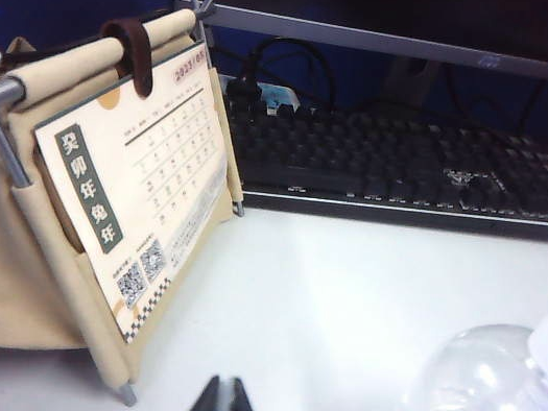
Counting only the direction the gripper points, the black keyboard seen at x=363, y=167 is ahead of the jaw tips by 332 mm.
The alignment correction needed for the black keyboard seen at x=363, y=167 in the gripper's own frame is 91 mm right and 110 mm down.
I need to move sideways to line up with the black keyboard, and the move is 91 mm right.
